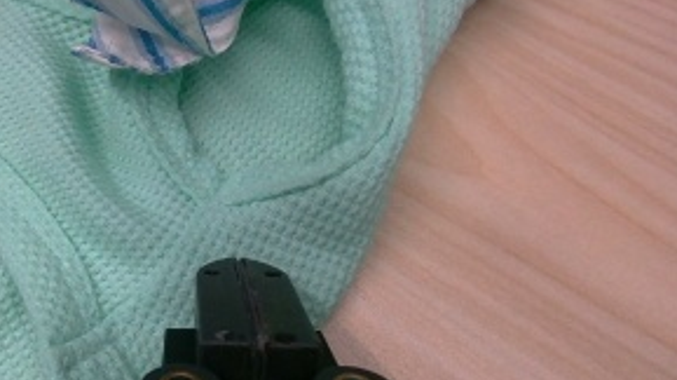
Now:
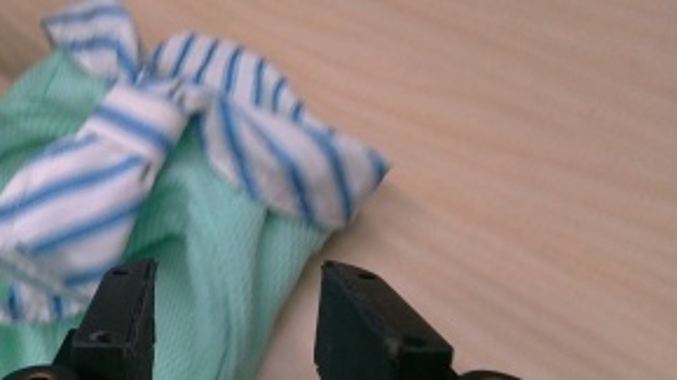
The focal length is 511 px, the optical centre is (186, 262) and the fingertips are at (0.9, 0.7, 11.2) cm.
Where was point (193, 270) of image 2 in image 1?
[347, 1]
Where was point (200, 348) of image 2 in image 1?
[359, 95]
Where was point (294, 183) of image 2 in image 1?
out of view
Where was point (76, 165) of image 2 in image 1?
out of view
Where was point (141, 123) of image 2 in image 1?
out of view
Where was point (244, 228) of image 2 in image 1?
out of view
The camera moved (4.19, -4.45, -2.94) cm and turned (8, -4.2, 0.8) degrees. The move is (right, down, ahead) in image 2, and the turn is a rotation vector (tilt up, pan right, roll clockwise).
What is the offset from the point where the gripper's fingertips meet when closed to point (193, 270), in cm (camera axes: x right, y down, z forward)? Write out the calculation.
In image 1: (347, 1)
Lens distortion: small
With the camera's turn undone = (347, 1) rotated by (-8, 4.2, -0.8) degrees = (375, 78)
Shift in y = 78 - 270 = -192 px
Pixels from centre = 78 - 262 = -184 px
Depth = (focal length * move down - pixels from centre * move ahead) / shift = (511 * (-4.45) - (-184) * (-2.94)) / (-192) = (-2273.95 - 540.96) / (-192) = -2814.91 / (-192) = 14.7 cm
Right of the camera = (x - centre x) * depth / focal length = (193 - 186) * 14.7 / 511 = 0.2 cm
Down from the camera = (y - centre y) * depth / focal length = (270 - 262) * 14.7 / 511 = 0.2 cm
From the fingertips = (right, down, depth) - fingertips = (0.2, 0.2, 14.7) - (0.9, 0.7, 11.2) = (-0.7, -0.5, 3.5) cm
Is that point where the fingertips would close? no
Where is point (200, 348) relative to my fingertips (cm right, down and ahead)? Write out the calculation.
In image 1: (359, 95)
Lens distortion: small
With the camera's turn undone = (359, 95) rotated by (-8, 4.2, -0.8) degrees = (393, 165)
Shift in x = 393 - 200 = 193 px
Pixels from centre = 393 - 186 = 207 px
Depth = (focal length * move right - pixels from centre * move ahead) / shift = (511 * 4.19 - 207 * (-2.94)) / 193 = (2141.09 - (-608.58)) / 193 = 2749.67 / 193 = 14.2 cm
Right of the camera = (x - centre x) * depth / focal length = (200 - 186) * 14.2 / 511 = 0.4 cm
Down from the camera = (y - centre y) * depth / focal length = (348 - 262) * 14.2 / 511 = 2.4 cm
From the fingertips = (right, down, depth) - fingertips = (0.4, 2.4, 14.2) - (0.9, 0.7, 11.2) = (-0.5, 1.7, 3.0) cm
Is that point where the fingertips would close? no
